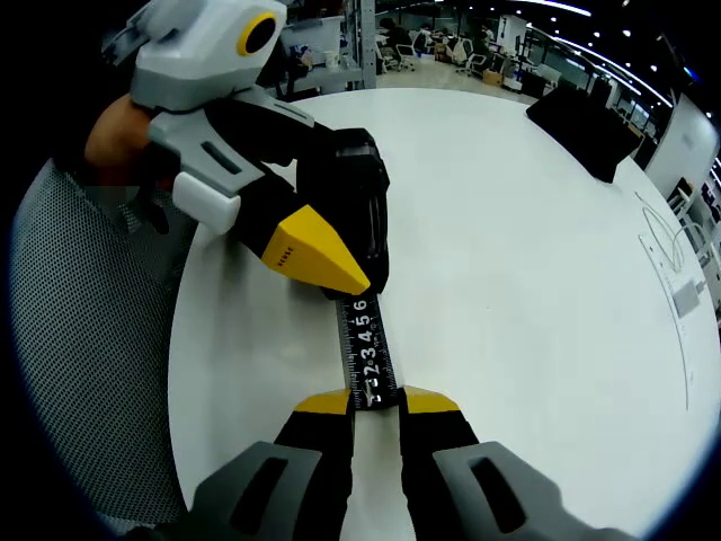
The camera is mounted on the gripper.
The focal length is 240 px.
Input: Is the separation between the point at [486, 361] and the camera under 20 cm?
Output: Yes
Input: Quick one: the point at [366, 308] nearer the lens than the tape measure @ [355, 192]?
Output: No
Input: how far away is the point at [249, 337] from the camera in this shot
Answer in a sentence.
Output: Measured from the camera, the point at [249, 337] is 14.2 cm away.
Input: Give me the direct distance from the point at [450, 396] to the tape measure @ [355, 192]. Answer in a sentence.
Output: As the crow flies, the point at [450, 396] to the tape measure @ [355, 192] is 12.0 cm.
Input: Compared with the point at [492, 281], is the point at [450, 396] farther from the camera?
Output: No
